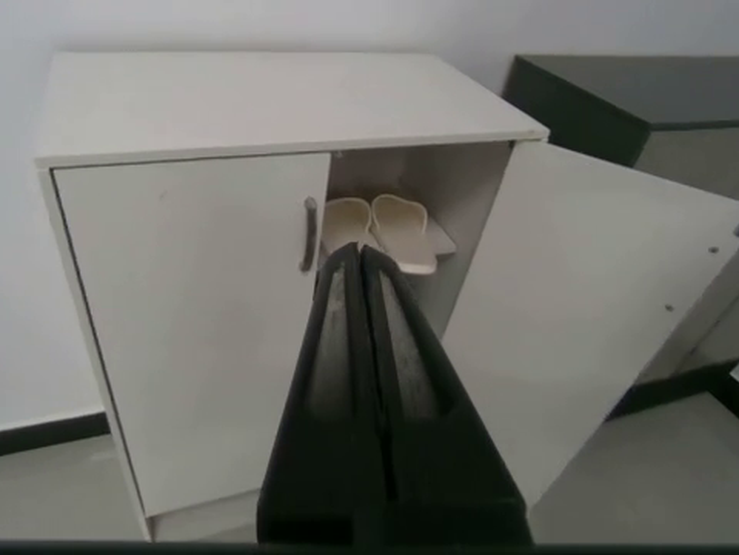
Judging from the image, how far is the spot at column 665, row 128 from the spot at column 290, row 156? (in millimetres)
Roughly 486 millimetres.
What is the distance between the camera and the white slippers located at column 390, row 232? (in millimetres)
722 millimetres, roughly.
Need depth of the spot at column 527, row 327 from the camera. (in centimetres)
Depth: 72.5 centimetres.
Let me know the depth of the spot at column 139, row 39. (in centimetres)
Approximately 59.8 centimetres.
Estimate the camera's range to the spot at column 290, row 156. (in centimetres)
Around 46.2 centimetres.
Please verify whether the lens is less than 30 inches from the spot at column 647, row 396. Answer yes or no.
No.
